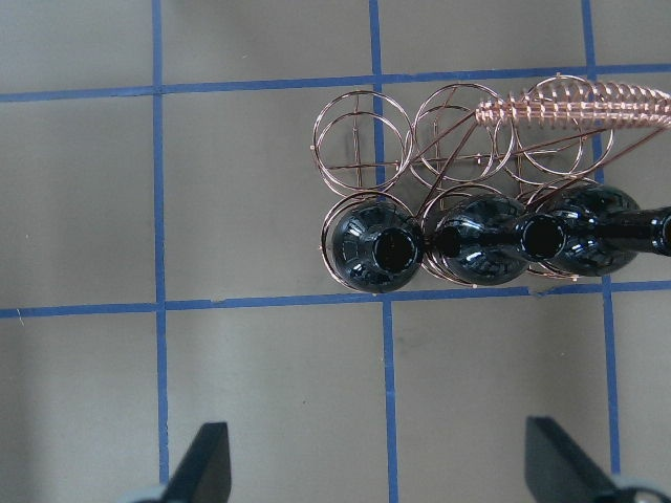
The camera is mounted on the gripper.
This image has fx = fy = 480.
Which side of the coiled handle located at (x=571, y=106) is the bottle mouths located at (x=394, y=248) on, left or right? left
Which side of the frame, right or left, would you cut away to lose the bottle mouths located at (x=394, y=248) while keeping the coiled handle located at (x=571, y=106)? left
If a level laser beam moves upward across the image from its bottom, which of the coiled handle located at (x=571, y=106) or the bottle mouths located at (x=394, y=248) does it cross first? the bottle mouths
